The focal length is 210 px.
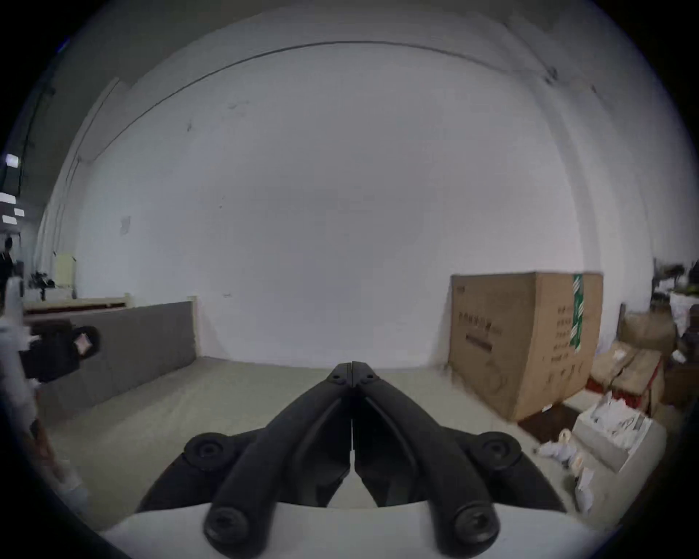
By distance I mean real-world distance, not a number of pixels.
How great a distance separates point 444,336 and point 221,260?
134.3 centimetres

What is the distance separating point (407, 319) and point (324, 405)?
1.027 metres

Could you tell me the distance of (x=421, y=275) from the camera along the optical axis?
1039 mm

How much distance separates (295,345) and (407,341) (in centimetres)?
59.7

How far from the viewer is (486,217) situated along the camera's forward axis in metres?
1.013

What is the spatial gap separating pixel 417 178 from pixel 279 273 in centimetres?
92.0

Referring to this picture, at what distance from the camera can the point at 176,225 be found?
42.76 inches

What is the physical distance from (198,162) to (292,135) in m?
0.743

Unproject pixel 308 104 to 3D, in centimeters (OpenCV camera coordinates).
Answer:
(-27.9, -118.4, 105.5)

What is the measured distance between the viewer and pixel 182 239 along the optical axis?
3.551ft

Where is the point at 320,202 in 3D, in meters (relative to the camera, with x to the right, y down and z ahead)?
(-0.155, -0.413, 1.055)

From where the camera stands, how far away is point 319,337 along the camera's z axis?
1.046 m

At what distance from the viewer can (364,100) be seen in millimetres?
1035

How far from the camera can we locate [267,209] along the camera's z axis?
1.065m

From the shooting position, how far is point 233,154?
1076 mm

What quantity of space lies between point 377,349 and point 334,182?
3.028ft

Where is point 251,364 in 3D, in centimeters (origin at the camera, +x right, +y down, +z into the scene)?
(-55.9, 48.5, 103.8)

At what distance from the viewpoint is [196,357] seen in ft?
3.262
